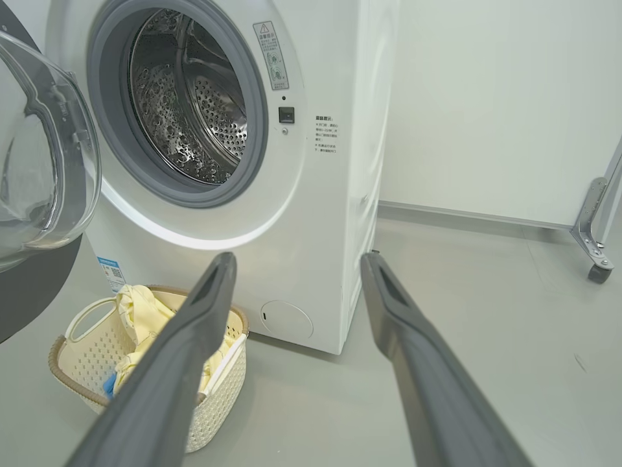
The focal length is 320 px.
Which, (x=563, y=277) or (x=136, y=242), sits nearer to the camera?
(x=136, y=242)

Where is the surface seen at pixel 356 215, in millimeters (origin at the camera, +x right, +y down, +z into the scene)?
(74, -31, 545)

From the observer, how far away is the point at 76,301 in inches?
31.27

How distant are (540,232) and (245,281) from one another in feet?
3.509

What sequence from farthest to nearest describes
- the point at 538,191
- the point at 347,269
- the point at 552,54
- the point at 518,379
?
the point at 538,191 > the point at 552,54 > the point at 518,379 > the point at 347,269

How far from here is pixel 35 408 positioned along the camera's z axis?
52.8 centimetres

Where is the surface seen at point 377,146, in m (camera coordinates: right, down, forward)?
(0.140, -0.190, 0.721)

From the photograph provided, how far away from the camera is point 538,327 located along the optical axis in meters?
0.751

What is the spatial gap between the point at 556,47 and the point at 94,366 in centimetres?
125.0

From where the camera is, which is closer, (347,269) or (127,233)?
(347,269)

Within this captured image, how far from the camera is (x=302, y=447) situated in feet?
1.636

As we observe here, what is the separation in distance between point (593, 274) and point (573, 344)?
0.309 metres

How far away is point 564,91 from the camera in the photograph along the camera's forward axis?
2.848 ft

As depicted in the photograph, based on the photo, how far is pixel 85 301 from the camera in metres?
0.792

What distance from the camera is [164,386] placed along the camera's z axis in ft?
0.203

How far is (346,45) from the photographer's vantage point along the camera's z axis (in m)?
0.384

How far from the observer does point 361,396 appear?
1.919 ft

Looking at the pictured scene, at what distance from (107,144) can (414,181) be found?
0.875 meters

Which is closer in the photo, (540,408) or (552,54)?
(540,408)

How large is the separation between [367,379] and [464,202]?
70.3cm

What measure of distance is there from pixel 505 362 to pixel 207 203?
26.46 inches

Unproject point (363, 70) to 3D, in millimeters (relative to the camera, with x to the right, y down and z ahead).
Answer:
(62, -199, 409)

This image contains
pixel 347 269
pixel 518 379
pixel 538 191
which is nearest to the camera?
pixel 347 269
